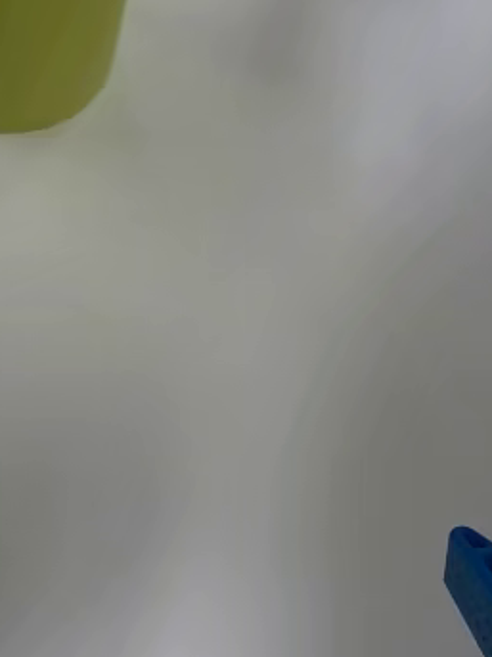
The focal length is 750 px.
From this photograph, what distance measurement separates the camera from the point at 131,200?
52.2 centimetres

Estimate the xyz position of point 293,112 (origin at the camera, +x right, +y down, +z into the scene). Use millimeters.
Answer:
(36, -166, 587)

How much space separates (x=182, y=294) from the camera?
50.4 cm

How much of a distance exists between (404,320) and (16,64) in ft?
1.010

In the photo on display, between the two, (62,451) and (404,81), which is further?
(404,81)

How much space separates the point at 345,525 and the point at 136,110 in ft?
1.074

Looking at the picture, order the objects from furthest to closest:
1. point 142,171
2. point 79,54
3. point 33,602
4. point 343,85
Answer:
point 343,85 → point 142,171 → point 79,54 → point 33,602

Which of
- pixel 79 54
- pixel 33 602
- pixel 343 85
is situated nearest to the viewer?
pixel 33 602

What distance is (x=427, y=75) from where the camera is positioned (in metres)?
0.634

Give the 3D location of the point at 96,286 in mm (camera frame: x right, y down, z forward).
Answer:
(-99, -28, 492)

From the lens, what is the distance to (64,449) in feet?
1.461

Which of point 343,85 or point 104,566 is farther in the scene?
point 343,85

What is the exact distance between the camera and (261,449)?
0.476 meters

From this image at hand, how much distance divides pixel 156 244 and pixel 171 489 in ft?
0.551

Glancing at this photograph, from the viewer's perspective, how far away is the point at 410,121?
0.610 metres

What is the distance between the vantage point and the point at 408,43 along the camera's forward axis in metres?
0.644

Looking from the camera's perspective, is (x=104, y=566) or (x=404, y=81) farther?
(x=404, y=81)

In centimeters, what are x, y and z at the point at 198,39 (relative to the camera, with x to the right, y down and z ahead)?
(-3.8, -22.7, 59.3)

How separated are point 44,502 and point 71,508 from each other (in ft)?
0.053

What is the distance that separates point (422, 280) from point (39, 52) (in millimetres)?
303

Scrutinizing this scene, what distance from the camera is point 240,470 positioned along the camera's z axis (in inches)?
18.42

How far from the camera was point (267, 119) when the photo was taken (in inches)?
22.76

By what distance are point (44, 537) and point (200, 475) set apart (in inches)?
3.91
